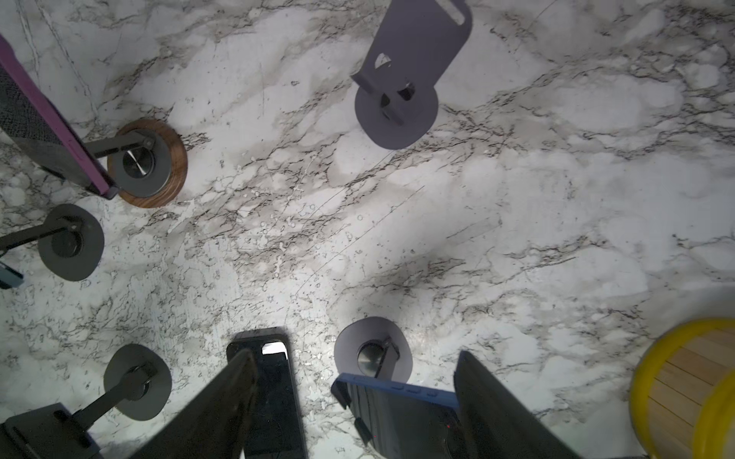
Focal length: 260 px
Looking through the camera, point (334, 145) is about 28.4 cm away.
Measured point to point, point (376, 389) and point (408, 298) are 11.5 cm apart.
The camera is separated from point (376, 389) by 17.8 cm.
